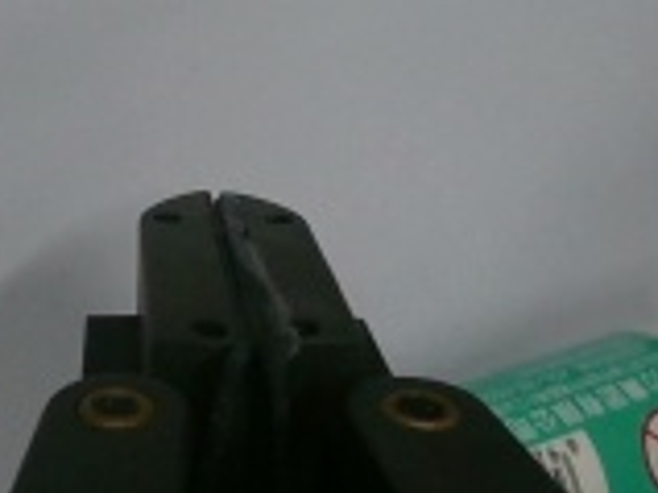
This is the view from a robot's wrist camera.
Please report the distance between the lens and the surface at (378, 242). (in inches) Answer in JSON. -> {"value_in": 5.4}
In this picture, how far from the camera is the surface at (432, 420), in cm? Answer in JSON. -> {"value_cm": 7.2}
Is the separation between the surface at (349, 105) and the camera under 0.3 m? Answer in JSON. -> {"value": true}
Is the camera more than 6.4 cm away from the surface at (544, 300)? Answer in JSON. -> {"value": true}
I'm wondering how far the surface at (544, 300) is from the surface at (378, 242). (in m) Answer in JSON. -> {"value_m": 0.029}
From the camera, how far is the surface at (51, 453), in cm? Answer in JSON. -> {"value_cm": 6.3}
